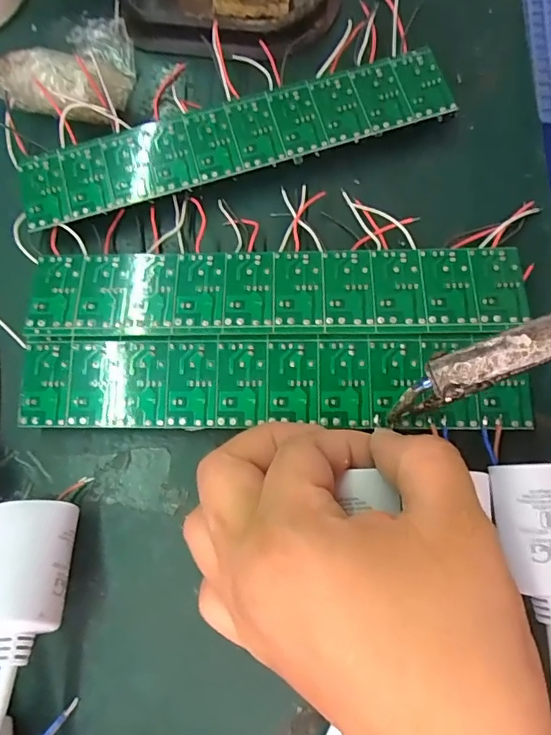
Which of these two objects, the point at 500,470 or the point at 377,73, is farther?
the point at 377,73

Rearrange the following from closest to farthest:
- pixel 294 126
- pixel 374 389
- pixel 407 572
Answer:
pixel 407 572
pixel 374 389
pixel 294 126

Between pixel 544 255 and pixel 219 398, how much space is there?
0.15 metres

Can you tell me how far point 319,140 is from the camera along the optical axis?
22.2 cm

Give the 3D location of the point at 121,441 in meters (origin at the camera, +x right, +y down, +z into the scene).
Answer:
(-0.064, 0.031, 0.204)

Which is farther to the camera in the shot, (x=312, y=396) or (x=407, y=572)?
(x=312, y=396)

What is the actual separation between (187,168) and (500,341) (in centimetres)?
15.5

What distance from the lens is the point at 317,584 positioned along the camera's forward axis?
0.12 metres

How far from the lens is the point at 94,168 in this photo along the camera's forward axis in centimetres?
22.6

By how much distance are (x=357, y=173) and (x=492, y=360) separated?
0.12 m

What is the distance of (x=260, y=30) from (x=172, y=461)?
214mm

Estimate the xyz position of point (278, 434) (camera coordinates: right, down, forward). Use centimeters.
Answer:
(0.1, 2.4, 17.8)

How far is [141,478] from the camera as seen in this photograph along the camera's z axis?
200 mm

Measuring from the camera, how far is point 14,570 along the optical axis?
0.16 metres

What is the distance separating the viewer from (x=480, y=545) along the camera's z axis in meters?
0.13

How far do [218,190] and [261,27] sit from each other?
0.290ft

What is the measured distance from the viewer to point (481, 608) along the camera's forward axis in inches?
4.69

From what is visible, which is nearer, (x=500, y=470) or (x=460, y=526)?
(x=460, y=526)

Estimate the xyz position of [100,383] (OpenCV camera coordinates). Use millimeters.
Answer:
(-71, 7, 198)

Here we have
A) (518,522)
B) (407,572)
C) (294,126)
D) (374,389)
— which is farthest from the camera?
(294,126)

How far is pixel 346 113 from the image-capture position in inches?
8.84

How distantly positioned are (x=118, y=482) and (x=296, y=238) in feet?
0.42

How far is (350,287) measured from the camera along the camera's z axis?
19.8 cm
